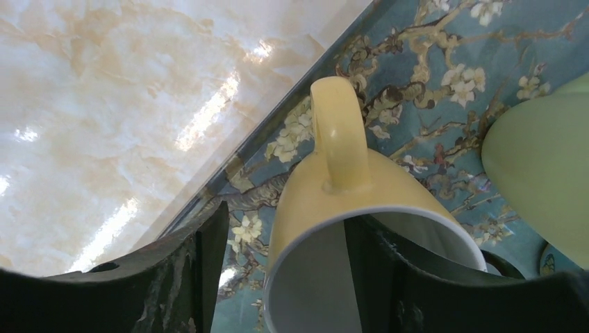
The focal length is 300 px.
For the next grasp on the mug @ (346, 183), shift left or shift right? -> right
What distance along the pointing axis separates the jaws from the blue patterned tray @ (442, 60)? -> 7.9cm
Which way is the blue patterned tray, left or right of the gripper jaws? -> right
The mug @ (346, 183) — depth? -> 9.9cm
